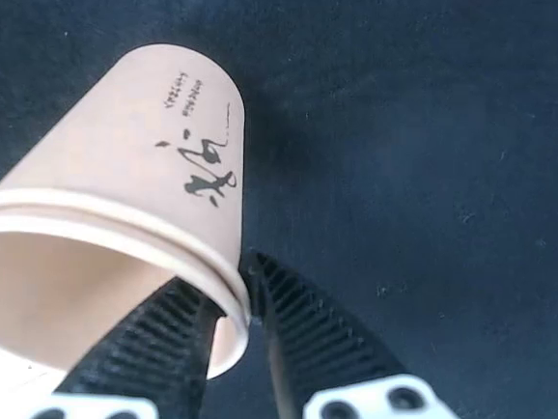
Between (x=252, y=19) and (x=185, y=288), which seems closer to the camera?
(x=185, y=288)

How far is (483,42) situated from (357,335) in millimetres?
131

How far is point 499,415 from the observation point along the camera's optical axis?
25.8 centimetres

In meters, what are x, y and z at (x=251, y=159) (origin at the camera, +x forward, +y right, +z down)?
(0.183, -0.012, -0.021)

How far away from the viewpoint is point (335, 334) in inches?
3.81

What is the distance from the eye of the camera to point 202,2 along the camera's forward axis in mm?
156

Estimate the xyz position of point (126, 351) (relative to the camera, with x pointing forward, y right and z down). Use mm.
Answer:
(90, -31, 29)

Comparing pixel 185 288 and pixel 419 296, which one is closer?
pixel 185 288

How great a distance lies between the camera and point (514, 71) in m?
0.17

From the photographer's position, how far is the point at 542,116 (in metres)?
0.18

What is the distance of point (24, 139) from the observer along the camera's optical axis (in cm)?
17.4

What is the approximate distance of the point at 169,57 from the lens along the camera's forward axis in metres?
0.15

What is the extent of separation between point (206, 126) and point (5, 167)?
0.10m

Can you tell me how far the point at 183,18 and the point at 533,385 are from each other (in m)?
0.26

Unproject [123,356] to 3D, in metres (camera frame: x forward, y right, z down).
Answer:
(0.089, -0.031, 0.030)

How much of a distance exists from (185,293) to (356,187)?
106 millimetres

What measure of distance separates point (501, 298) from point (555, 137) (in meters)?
0.08

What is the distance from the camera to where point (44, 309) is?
5.15 inches

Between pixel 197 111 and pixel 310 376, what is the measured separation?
0.08 meters

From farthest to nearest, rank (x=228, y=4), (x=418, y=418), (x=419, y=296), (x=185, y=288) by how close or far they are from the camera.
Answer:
1. (x=419, y=296)
2. (x=228, y=4)
3. (x=185, y=288)
4. (x=418, y=418)

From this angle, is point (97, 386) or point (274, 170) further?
point (274, 170)

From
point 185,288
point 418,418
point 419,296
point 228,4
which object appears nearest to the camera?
point 418,418

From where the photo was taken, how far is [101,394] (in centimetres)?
8.1
